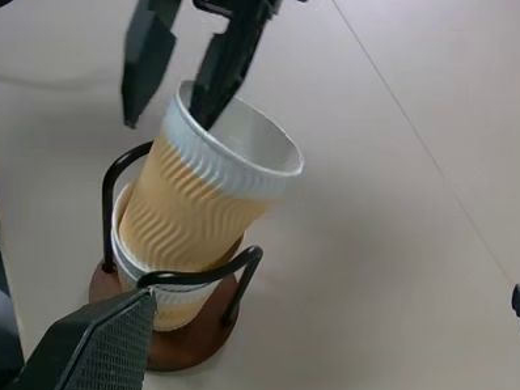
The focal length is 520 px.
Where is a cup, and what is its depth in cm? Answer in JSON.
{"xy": [204, 185], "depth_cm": 23.0}
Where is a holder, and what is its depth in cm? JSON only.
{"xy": [187, 346], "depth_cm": 34.7}
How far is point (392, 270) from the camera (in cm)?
43.5
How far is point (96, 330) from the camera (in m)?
0.078
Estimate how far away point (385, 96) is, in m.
0.531
